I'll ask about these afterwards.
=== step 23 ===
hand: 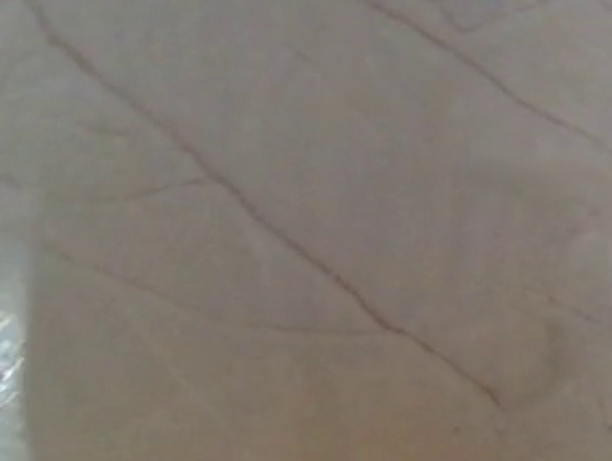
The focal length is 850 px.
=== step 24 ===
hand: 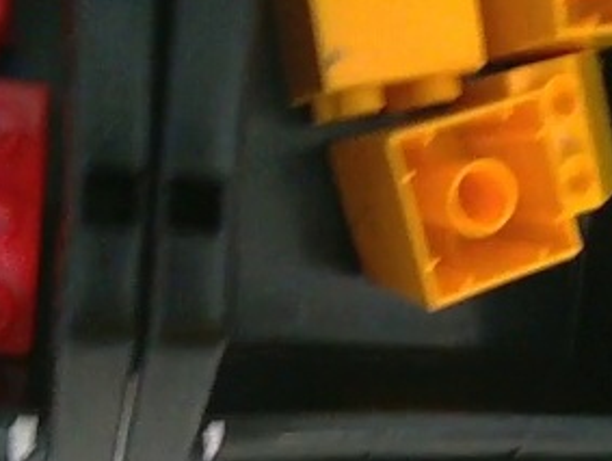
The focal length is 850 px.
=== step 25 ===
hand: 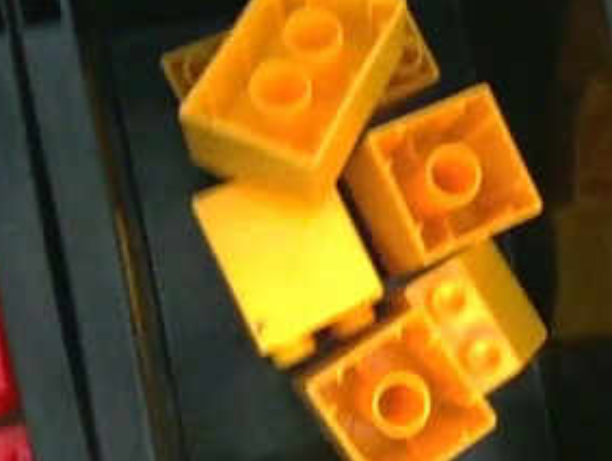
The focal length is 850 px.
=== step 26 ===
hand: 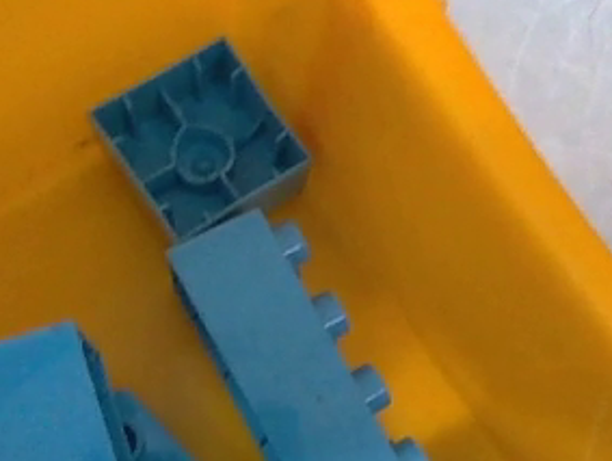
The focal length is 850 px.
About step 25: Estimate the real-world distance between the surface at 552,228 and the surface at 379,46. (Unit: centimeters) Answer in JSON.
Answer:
{"result_cm": 6.4}
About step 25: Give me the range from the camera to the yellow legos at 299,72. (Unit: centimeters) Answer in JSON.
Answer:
{"result_cm": 18.7}
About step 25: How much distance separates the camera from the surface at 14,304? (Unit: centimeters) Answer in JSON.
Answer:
{"result_cm": 15.0}
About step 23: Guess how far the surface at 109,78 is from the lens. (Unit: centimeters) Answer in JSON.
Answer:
{"result_cm": 7.3}
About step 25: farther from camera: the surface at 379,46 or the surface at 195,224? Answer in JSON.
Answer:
{"result": "surface at 195,224"}
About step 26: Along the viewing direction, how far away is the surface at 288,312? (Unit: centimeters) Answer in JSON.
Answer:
{"result_cm": 15.7}
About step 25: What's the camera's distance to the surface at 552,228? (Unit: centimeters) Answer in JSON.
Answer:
{"result_cm": 21.0}
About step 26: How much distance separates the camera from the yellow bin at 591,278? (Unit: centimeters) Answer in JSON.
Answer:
{"result_cm": 11.7}
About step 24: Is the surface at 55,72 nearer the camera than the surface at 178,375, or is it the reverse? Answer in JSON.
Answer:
{"result": "surface at 178,375"}
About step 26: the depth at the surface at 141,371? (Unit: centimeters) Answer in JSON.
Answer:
{"result_cm": 17.9}
